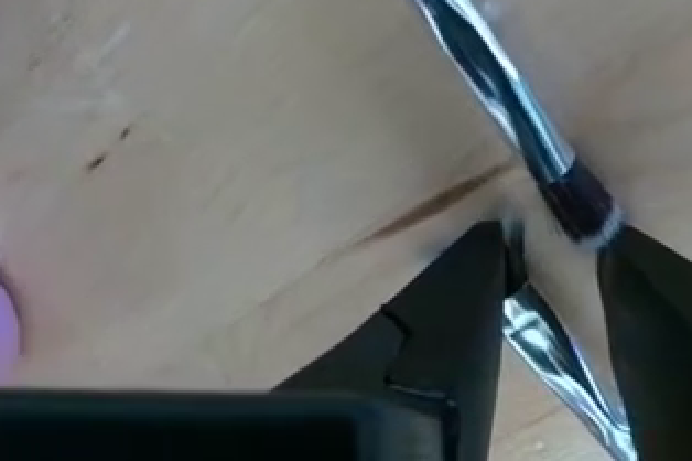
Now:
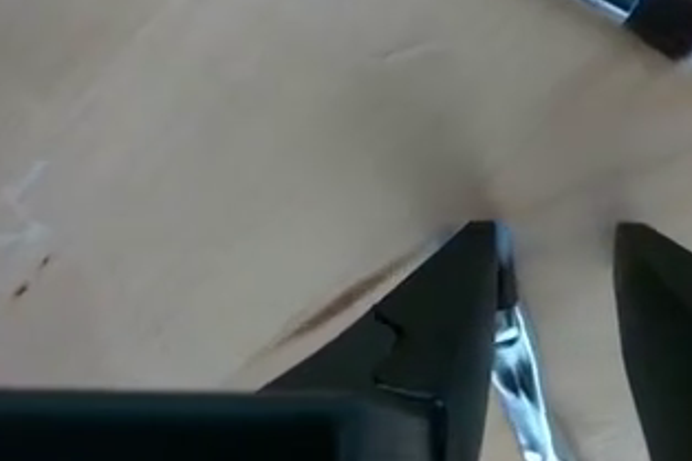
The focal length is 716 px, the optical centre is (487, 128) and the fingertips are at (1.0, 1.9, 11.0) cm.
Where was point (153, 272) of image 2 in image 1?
[237, 159]
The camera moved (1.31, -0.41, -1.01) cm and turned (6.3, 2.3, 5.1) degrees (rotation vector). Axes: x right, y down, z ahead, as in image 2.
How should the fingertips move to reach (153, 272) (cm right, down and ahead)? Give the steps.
Same point in image 1: (237, 159)
Lens distortion: small
Without the rotation = (237, 159) rotated by (-6.3, -2.3, -5.1) degrees = (208, 264)
Parallax in x = 208 - 153 = 55 px
Pixels from centre = 208 - 487 = -279 px
Depth = (focal length × move right - pixels from centre × move ahead) / parallax = (716 × 1.31 - (-279) × (-1.01)) / 55 = (937.96 - 281.79) / 55 = 656.17 / 55 = 11.9 cm
Right of the camera = (x - centre x) × depth / focal length = (153 - 487) × 11.9 / 716 = -5.6 cm
Down from the camera = (y - centre y) × depth / focal length = (272 - 128) × 11.9 / 716 = 2.4 cm
From the fingertips = (right, down, depth) - fingertips = (-5.6, 2.4, 11.9) - (1.0, 1.9, 11.0) = (-6.6, 0.5, 0.9) cm
Is that point where the fingertips would close? no
